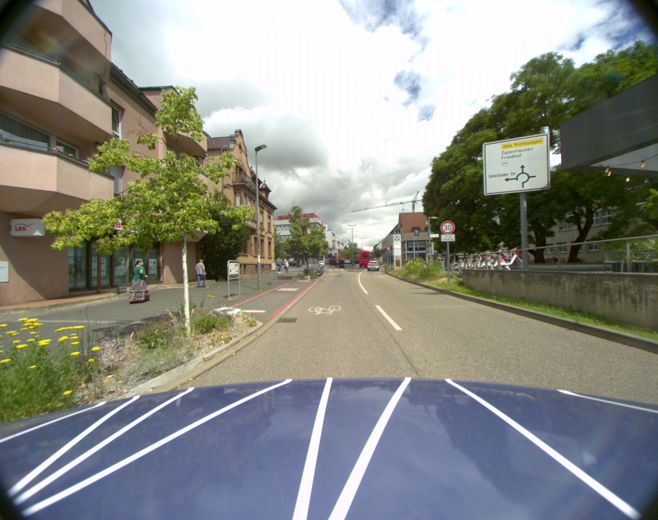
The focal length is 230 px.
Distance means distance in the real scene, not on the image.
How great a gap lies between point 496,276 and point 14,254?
15.9m

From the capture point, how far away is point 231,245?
675 inches

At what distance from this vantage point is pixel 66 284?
8576 millimetres

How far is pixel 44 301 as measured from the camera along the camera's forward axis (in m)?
7.92

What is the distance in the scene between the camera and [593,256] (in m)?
30.3

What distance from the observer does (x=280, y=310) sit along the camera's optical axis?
8.23 m

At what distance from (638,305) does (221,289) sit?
15.3 m

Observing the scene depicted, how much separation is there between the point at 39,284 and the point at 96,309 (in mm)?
1917

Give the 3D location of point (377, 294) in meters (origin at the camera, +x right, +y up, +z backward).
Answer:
(2.37, -1.59, -11.58)

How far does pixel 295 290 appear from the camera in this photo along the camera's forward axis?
13.4 m

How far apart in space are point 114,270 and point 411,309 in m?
13.4

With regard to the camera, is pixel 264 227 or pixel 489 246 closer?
pixel 264 227

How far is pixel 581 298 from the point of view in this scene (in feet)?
17.1

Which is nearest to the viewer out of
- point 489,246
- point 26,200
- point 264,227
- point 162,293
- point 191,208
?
point 191,208

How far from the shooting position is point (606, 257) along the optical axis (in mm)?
8113

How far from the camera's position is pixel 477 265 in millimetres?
10250

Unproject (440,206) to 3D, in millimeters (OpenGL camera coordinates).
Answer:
(12044, 6152, -25172)

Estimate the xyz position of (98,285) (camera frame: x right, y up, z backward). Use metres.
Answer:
(-9.64, -0.94, -9.61)

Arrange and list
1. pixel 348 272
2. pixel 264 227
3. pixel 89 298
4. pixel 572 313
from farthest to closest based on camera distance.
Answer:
pixel 348 272, pixel 264 227, pixel 89 298, pixel 572 313

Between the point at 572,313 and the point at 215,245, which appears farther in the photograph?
the point at 215,245

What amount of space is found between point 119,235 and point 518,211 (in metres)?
21.7

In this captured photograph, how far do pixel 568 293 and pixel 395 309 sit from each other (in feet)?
13.9

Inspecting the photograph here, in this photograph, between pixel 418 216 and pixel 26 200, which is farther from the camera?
pixel 418 216
